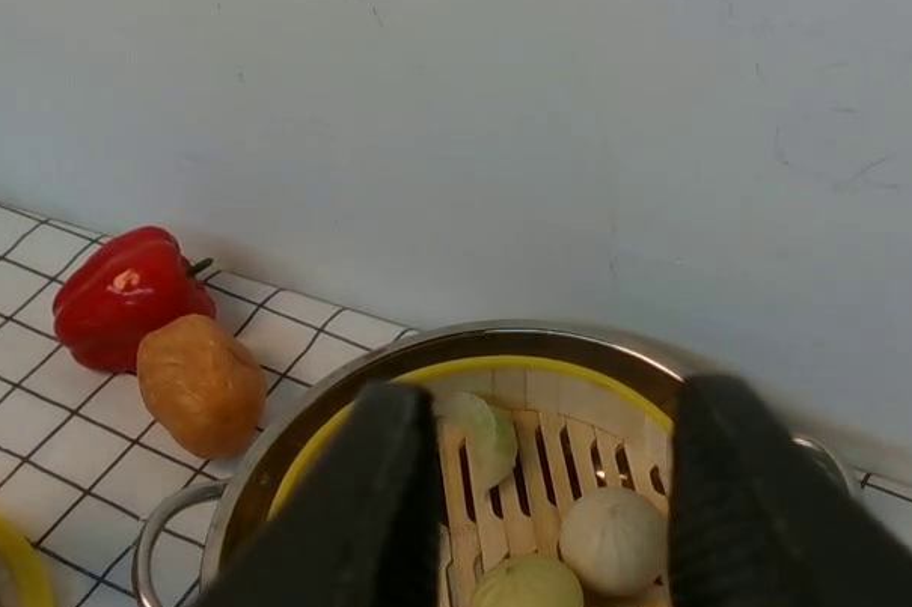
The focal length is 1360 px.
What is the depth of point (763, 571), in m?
0.086
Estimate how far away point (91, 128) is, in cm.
89.7
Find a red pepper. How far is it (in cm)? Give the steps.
Location: (136, 289)
Endpoints: (65, 344), (186, 261)
Size in the image = √((186 - 65)² + (344 - 261)²) = 147 px
True size ≈ 8.5 cm
Distance from the camera = focal length × true size / size in the image = 1360 × 8.5 / 147 = 78.6 cm
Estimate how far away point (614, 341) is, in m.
0.738
